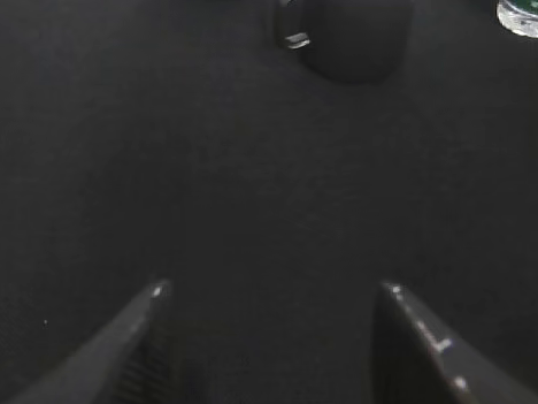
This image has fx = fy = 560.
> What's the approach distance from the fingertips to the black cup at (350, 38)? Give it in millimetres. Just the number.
352
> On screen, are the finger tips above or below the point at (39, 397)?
above
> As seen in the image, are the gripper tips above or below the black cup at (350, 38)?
below
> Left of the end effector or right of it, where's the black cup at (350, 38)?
right
